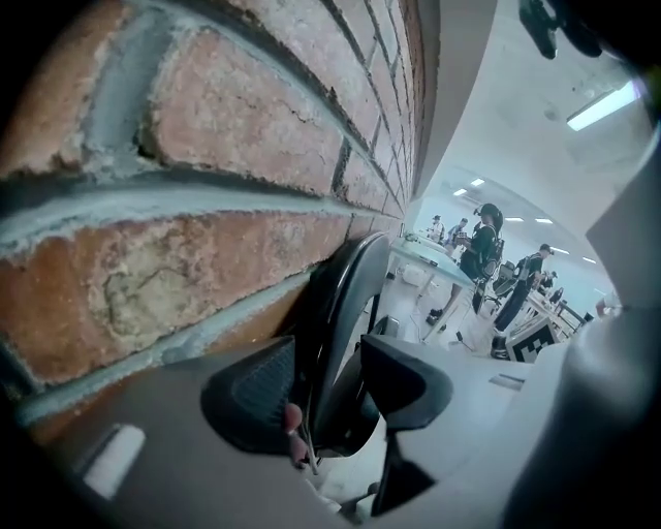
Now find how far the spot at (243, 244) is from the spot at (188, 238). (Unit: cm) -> 2.5 centimetres
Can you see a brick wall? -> yes
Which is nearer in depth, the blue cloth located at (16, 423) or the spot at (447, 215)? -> not in this picture
